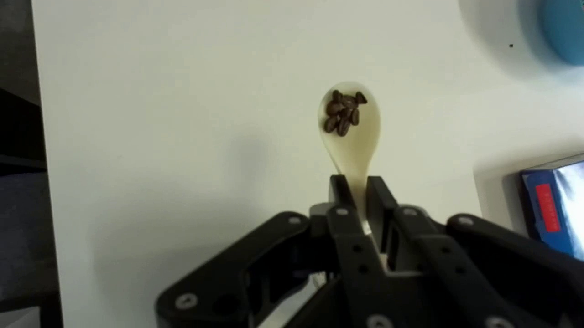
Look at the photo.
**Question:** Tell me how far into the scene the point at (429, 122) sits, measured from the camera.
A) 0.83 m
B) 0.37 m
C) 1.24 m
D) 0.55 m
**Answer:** B) 0.37 m

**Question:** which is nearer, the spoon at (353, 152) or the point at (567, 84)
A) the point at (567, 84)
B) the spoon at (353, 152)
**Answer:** B) the spoon at (353, 152)

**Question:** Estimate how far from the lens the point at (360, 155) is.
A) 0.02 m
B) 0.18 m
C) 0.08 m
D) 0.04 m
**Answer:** B) 0.18 m

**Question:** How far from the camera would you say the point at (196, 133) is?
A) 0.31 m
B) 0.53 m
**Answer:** A) 0.31 m

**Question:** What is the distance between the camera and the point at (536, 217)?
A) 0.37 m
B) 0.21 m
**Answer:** A) 0.37 m

